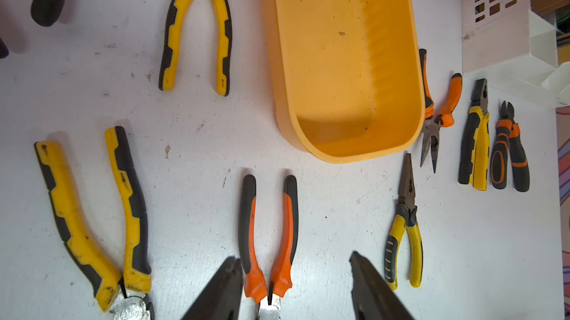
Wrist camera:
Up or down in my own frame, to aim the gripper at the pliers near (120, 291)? Shift down.
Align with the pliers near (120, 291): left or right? Should be left.
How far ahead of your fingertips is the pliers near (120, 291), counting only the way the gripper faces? Around 4.6 cm to go.
